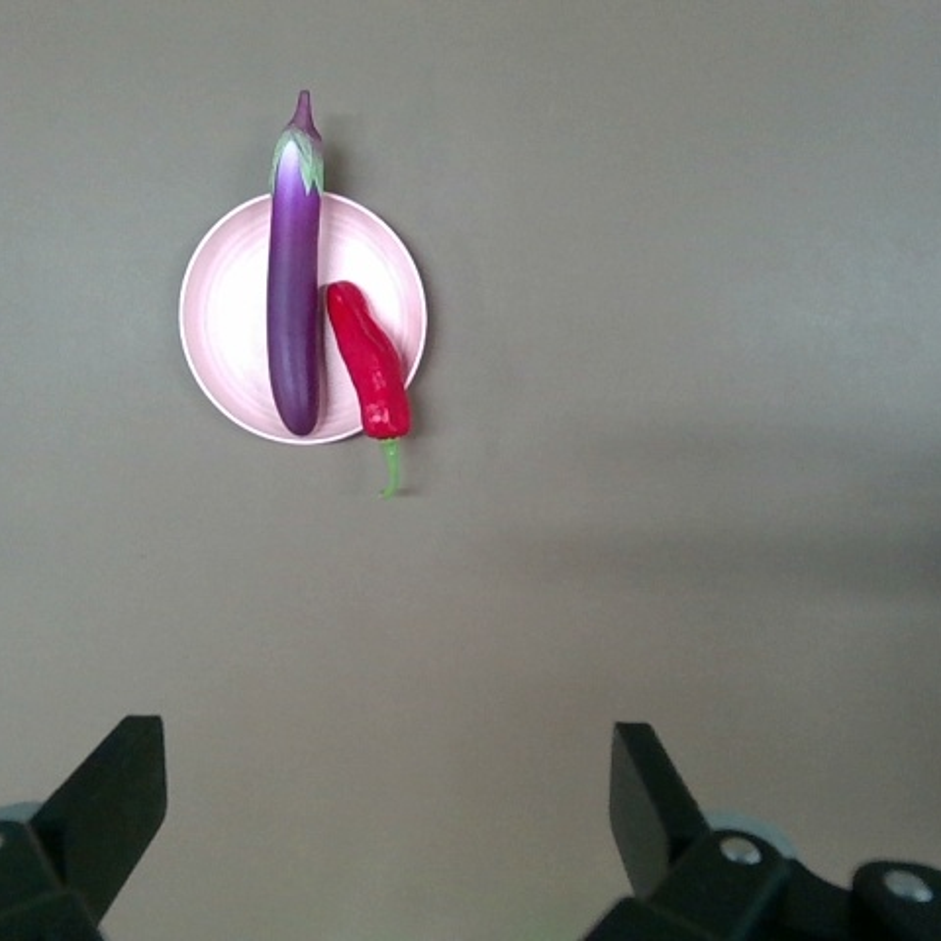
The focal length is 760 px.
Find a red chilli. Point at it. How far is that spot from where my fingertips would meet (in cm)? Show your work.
Where the fingertips would meet: pixel (389, 766), depth ≈ 16.4 cm
Red chilli: pixel (369, 361), depth ≈ 58.4 cm
Ahead = object depth - fingertip depth = 58.4 - 16.4 = 42.0 cm
Right of the fingertips ≈ -4.2 cm
Down from the fingertips ≈ -15.2 cm
Distance = sqrt(ahead^2 + right^2 + down^2) = sqrt(42.0^2 + (-4.2)^2 + (-15.2)^2) = 44.9 cm
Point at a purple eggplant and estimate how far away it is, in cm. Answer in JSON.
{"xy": [291, 295], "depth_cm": 57.3}
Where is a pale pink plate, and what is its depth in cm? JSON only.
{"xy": [226, 324], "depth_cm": 62.8}
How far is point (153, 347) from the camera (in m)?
0.643
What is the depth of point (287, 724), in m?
0.685
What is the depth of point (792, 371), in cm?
61.5
